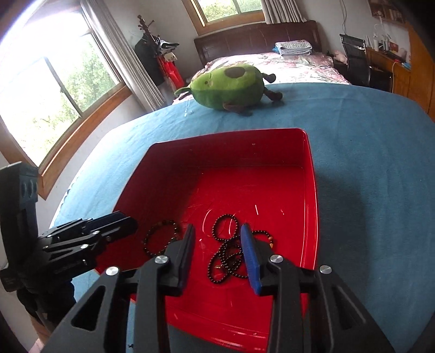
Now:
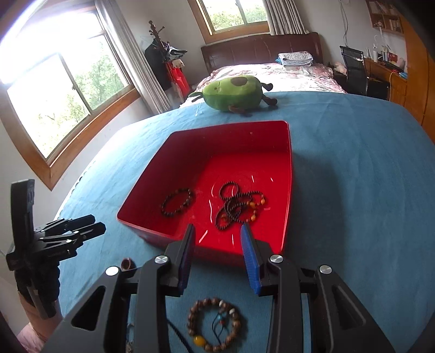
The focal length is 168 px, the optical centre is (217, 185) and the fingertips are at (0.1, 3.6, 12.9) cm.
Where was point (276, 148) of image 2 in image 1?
[288, 165]
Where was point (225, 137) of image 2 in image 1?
[220, 148]
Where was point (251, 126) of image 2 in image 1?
[255, 135]
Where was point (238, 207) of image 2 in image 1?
[237, 256]
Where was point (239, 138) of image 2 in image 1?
[238, 151]
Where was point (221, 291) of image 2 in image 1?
out of view
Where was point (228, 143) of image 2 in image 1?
[224, 156]
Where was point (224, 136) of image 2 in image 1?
[218, 147]
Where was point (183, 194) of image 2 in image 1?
[168, 228]
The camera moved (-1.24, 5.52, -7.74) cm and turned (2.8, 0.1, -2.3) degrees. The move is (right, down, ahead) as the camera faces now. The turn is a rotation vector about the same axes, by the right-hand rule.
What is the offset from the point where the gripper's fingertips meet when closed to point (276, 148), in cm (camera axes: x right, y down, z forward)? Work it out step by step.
Match in image 1: (288, 165)
Lens distortion: small
With the camera's turn undone = (288, 165) rotated by (-2.8, -0.1, 2.3) degrees = (288, 176)
Shift in y = 176 - 148 = 28 px
Pixels from centre = 176 - 185 = -9 px
Depth = (focal length * move down - pixels from centre * move ahead) / shift = (168 * 5.52 - (-9) * (-7.74)) / 28 = (927.36 - 69.66) / 28 = 857.7 / 28 = 30.6 cm
Right of the camera ~ 11.5 cm
Down from the camera ~ -7.2 cm
From the fingertips = (right, down, depth) - fingertips = (11.5, -7.2, 30.6) - (0.1, 3.6, 12.9) = (11.4, -10.8, 17.7) cm
Is that point where the fingertips would close? no
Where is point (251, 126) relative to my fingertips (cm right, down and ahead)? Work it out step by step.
Match in image 1: (255, 135)
Lens distortion: too large to triangulate
Depth by eye ~ 28.8 cm
Right of the camera ~ 6.3 cm
Down from the camera ~ -10.9 cm
From the fingertips = (right, down, depth) - fingertips = (6.3, -10.9, 28.8) - (0.1, 3.6, 12.9) = (6.2, -14.5, 15.9) cm
Is that point where the fingertips would close? no
